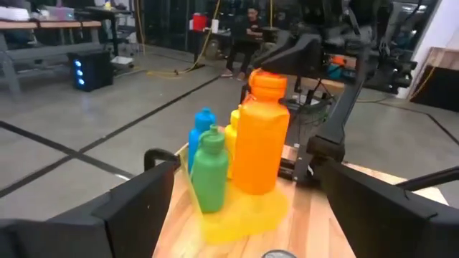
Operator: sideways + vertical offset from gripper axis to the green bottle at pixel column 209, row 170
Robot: 5.5 cm to the left and 17.4 cm down
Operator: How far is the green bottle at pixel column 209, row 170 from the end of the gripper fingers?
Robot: ~35.8 cm
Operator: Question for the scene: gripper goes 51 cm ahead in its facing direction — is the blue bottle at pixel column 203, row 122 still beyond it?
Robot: no
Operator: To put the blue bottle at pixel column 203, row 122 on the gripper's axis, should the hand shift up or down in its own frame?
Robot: down
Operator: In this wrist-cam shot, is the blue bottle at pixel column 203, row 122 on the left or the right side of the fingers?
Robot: left
